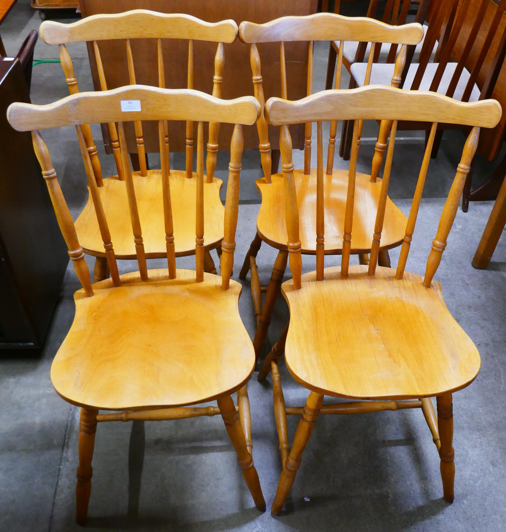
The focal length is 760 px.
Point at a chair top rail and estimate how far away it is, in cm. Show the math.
Position in the image: (134, 100)
Edge pixels: (7, 113), (258, 104)
Apparent size = √((258 - 7)² + (113 - 104)²) = 251 px
True size ≈ 43.9 cm
Depth = focal length · true size / apparent size = 760 · 43.9 / 251 = 132.9 cm
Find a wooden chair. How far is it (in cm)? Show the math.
Position in the image: (145, 305)
Edge pixels: (132, 88), (257, 506)
Apparent size = √((257 - 132)² + (506 - 88)²) = 436 px
True size ≈ 79.8 cm
Depth = focal length · true size / apparent size = 760 · 79.8 / 436 = 139.1 cm
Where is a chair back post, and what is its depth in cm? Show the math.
Position in the image: (62, 213)
Edge pixels: (34, 130), (90, 296)
Apparent size = √((90 - 34)² + (296 - 130)²) = 175 px
True size ≈ 32.4 cm
Depth = focal length · true size / apparent size = 760 · 32.4 / 175 = 140.7 cm
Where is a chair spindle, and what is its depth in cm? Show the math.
Position in the image: (231, 207)
Edge pixels: (225, 288), (238, 124)
Apparent size = √((238 - 225)² + (288 - 124)²) = 165 px
True size ≈ 30.8 cm
Depth = focal length · true size / apparent size = 760 · 30.8 / 165 = 141.9 cm
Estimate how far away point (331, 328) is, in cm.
143.6
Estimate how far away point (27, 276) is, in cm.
176.0
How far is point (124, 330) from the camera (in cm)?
141.5
